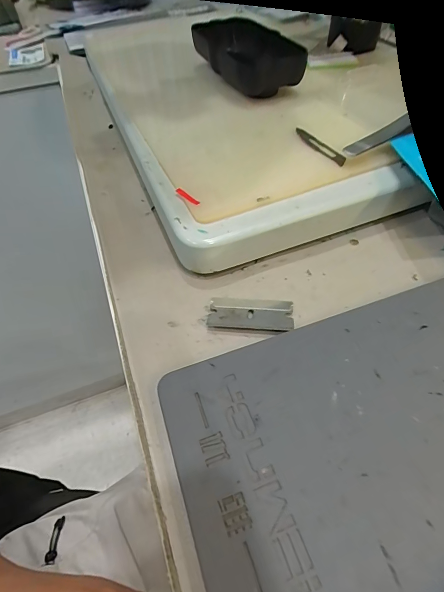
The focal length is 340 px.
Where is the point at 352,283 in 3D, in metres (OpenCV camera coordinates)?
(0.065, -0.006, 0.170)

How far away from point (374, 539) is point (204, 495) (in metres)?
0.053

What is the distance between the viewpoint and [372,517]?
0.106m

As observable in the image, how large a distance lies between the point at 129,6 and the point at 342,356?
62.4 cm

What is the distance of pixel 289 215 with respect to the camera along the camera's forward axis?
0.561 ft

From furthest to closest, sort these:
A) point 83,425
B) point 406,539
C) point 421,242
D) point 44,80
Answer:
point 83,425, point 44,80, point 421,242, point 406,539

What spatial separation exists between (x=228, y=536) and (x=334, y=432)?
1.91 inches

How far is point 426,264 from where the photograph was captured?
177mm

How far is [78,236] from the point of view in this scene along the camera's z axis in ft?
2.014

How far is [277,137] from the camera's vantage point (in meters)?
0.209

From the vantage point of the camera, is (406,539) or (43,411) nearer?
(406,539)

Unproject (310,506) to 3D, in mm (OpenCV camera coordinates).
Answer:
(28, 67, 109)

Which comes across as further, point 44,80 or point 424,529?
point 44,80

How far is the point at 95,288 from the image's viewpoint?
743 mm

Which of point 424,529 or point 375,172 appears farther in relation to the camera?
point 375,172

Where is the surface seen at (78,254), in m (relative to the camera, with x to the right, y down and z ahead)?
(-0.276, -0.080, 0.659)

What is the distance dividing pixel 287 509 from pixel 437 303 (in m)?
0.110

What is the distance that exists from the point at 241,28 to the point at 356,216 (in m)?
0.214

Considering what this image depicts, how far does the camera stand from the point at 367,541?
0.103 metres

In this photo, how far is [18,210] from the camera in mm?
545

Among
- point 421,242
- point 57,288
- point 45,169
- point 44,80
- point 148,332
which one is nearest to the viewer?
point 148,332

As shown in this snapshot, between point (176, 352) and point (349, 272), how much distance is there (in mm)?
96

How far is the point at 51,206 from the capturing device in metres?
0.545
